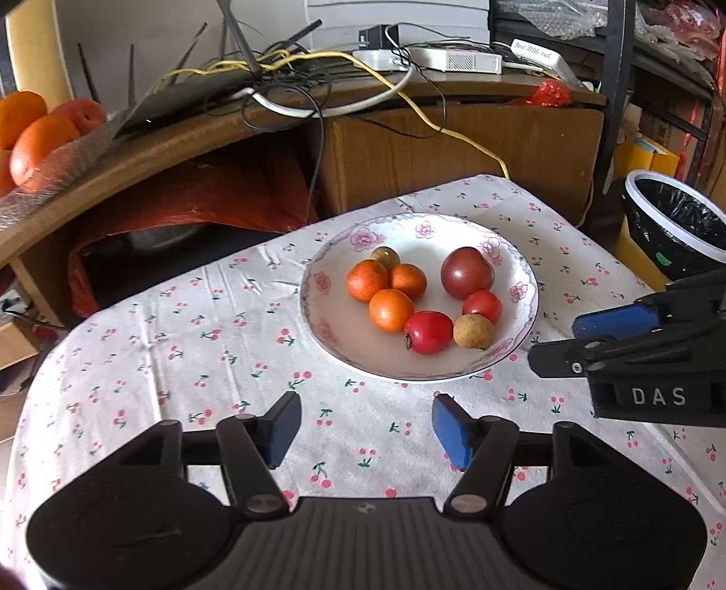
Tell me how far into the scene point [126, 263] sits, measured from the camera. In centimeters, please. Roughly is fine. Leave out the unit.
39
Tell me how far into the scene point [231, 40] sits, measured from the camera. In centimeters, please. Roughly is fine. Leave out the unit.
41
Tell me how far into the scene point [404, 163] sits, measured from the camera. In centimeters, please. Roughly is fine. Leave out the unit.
39
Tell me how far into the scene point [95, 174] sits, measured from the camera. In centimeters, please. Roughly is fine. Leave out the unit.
25
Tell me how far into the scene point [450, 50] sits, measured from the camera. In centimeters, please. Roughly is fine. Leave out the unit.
41
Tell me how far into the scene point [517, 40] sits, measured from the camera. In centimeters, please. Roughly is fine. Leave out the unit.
45
